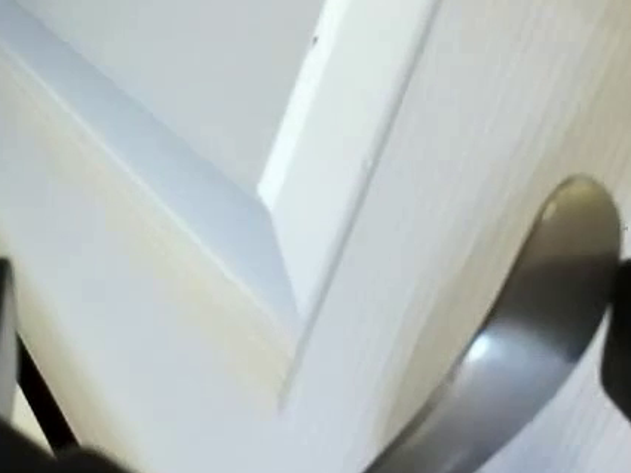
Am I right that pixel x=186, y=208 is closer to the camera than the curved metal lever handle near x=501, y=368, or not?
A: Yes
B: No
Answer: B
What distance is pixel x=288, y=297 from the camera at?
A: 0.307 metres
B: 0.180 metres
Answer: A
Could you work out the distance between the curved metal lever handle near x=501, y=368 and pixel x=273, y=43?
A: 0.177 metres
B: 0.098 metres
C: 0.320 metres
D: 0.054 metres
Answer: A
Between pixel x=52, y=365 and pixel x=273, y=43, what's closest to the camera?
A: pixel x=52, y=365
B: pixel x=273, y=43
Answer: B
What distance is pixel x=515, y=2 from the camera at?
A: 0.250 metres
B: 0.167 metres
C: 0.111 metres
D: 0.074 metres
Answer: A
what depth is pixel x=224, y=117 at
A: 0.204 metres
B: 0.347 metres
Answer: B
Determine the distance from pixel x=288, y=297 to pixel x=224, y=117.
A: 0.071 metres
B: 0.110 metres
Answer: A
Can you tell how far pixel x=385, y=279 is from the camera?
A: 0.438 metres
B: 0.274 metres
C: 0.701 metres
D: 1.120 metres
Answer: B
